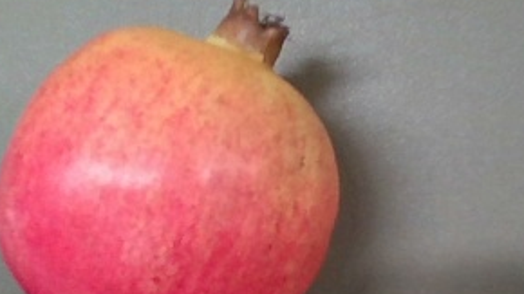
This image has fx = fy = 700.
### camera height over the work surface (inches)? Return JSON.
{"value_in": 7.7}

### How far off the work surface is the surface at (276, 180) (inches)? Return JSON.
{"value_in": 2.2}

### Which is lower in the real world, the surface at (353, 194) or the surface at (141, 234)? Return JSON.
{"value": "surface at (353, 194)"}

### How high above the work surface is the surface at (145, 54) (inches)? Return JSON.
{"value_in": 2.4}

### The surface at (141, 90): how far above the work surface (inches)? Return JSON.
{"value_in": 2.6}

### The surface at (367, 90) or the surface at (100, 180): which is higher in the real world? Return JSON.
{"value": "surface at (100, 180)"}

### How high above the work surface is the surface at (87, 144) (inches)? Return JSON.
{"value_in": 2.8}

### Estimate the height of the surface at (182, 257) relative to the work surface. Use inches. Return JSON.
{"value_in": 2.5}

